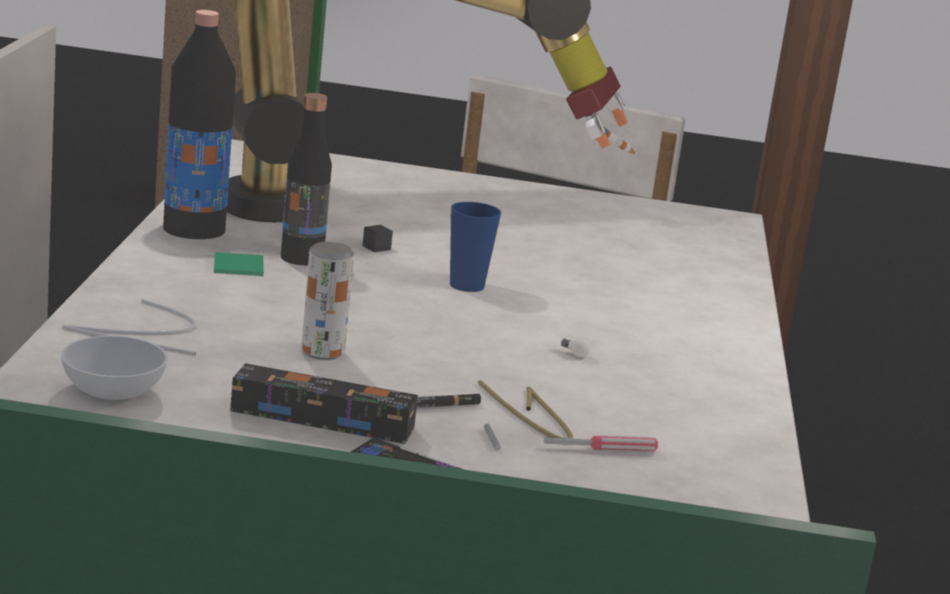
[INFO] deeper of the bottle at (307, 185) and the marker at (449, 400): the bottle
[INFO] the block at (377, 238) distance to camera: 8 feet
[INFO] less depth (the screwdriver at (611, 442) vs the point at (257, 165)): the screwdriver at (611, 442)
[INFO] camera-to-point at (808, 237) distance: 18 feet
